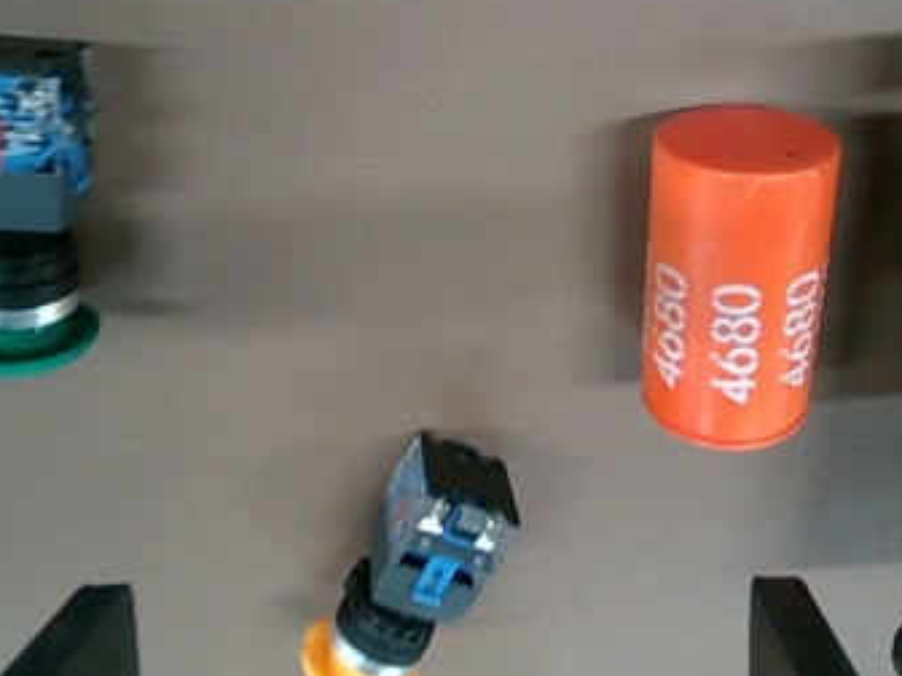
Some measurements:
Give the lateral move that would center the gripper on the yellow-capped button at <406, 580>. Left by 21mm
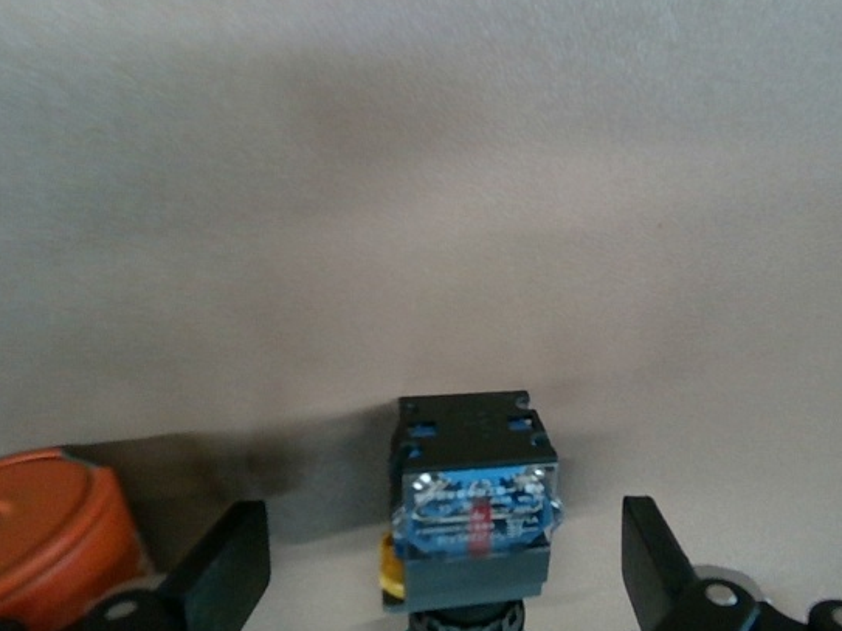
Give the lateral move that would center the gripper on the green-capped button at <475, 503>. Right by 8mm
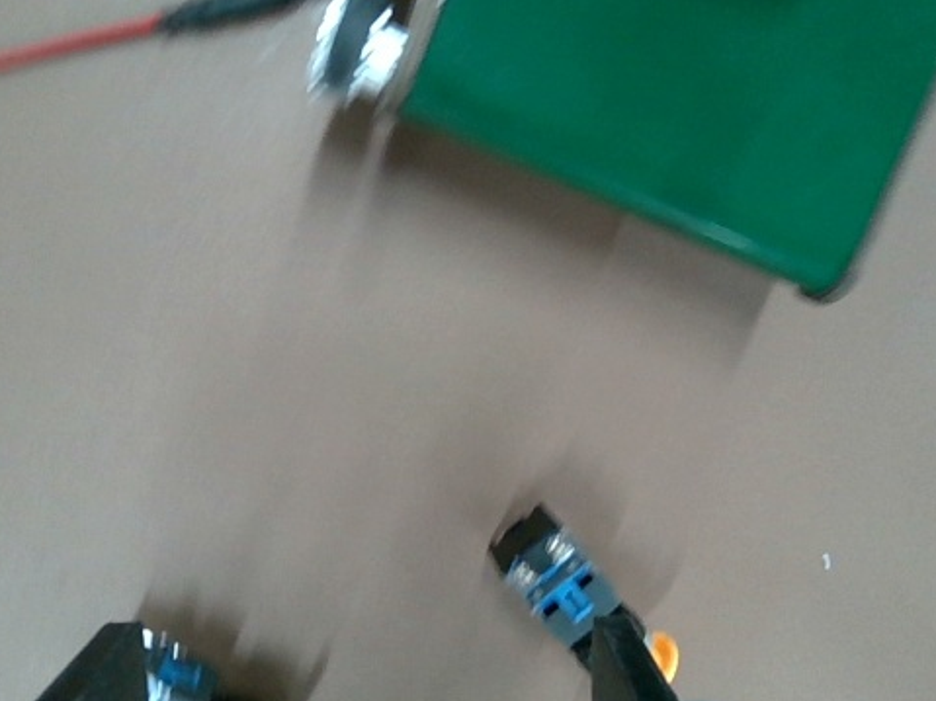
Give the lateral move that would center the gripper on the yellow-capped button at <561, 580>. Right by 61mm
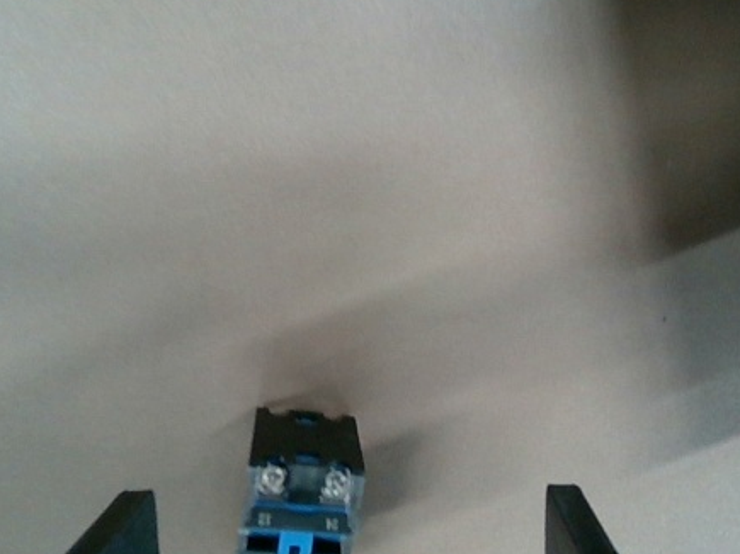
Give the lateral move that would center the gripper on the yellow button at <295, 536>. Left by 15mm
